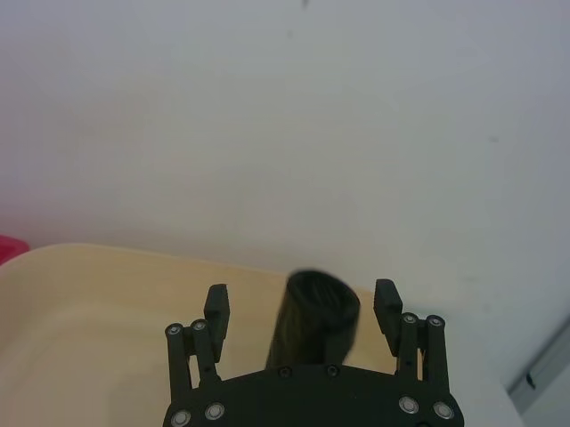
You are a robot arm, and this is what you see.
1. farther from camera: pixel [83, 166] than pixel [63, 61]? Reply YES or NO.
YES
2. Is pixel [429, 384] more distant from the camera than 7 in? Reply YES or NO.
NO
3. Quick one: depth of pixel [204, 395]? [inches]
4.1 in
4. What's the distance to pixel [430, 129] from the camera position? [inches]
12.1 in
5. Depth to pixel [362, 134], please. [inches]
12.4 in
